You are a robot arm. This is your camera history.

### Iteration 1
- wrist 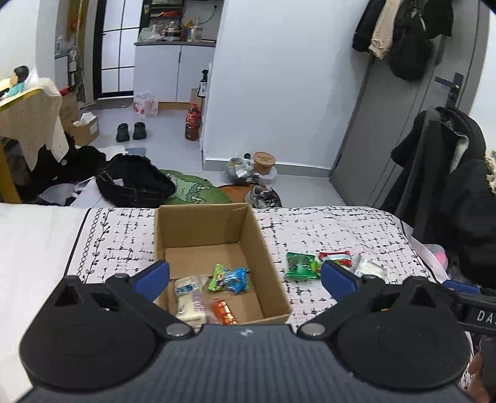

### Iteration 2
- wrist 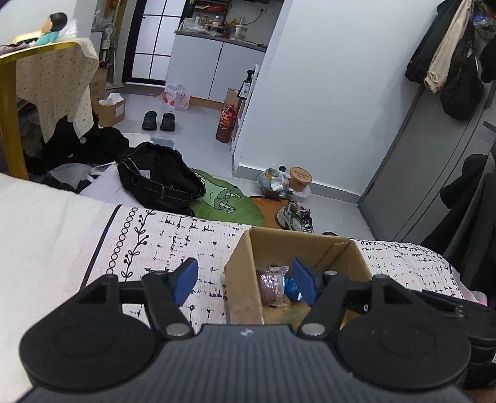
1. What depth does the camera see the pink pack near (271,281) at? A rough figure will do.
265 mm
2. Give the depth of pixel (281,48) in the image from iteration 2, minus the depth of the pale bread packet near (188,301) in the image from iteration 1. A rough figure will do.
664 mm
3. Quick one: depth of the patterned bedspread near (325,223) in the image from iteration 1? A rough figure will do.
499 mm
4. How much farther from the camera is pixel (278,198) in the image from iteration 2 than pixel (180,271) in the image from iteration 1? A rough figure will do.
894 mm
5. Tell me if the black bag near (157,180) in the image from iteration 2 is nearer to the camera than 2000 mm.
yes
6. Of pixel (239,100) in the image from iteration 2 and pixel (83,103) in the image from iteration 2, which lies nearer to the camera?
pixel (83,103) in the image from iteration 2
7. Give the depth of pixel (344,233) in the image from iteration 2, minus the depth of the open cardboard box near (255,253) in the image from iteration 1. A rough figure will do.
907 mm
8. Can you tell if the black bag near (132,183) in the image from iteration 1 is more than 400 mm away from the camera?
yes
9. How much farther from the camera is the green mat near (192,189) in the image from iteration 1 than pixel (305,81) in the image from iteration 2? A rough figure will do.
224 mm
